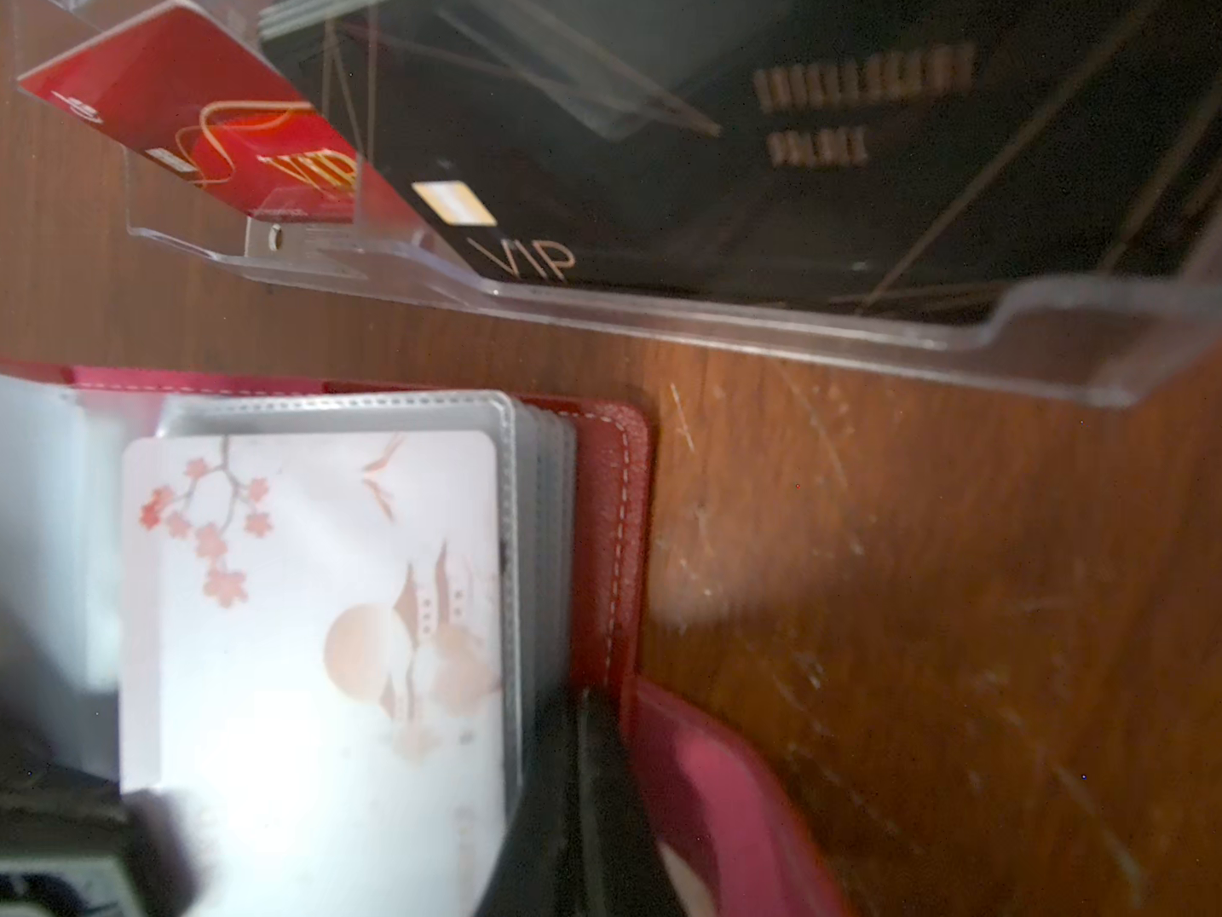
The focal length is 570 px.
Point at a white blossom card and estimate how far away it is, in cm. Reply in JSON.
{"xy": [311, 555], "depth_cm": 8.6}
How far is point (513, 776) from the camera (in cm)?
8.4
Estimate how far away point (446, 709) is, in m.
0.084
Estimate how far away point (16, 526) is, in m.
0.104
